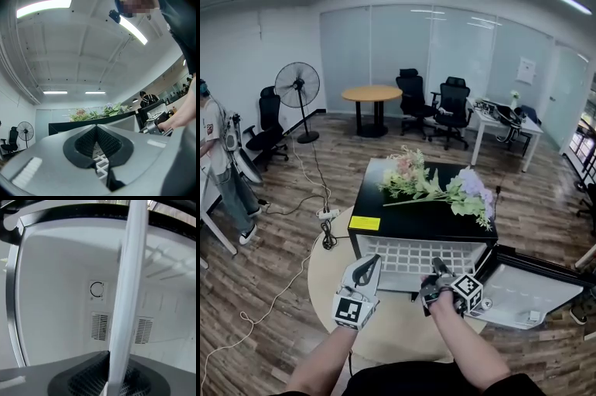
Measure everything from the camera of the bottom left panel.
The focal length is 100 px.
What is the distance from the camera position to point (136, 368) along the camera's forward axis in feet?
0.199

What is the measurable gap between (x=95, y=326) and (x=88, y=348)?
0.299 ft

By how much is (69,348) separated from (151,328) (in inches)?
11.45

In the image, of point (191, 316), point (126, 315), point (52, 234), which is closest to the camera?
point (126, 315)

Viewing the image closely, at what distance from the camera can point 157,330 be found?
27.7 cm

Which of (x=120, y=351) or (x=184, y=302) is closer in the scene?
(x=120, y=351)

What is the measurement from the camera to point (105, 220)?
77 mm

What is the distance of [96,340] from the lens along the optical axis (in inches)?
12.49

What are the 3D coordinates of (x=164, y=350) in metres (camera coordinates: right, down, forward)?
(0.240, 0.194, 0.275)

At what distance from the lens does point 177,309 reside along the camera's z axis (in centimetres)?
25.6

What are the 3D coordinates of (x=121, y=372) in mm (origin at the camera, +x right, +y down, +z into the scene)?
(17, 59, 63)

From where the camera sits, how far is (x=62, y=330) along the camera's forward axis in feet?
0.985

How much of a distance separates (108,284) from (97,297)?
0.174 ft

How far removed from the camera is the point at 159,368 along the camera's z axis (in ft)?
0.183

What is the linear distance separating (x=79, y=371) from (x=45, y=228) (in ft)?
0.490

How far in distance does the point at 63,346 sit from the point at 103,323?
0.157m

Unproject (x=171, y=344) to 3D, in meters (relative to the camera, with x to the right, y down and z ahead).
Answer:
(0.264, 0.168, 0.268)

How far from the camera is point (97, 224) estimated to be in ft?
0.260

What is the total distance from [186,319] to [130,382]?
334mm

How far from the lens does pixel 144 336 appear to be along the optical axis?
0.286 m

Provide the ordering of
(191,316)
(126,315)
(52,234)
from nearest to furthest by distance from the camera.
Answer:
(126,315) → (52,234) → (191,316)

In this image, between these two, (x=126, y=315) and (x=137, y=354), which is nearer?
(x=126, y=315)

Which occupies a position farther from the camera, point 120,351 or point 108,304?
point 108,304
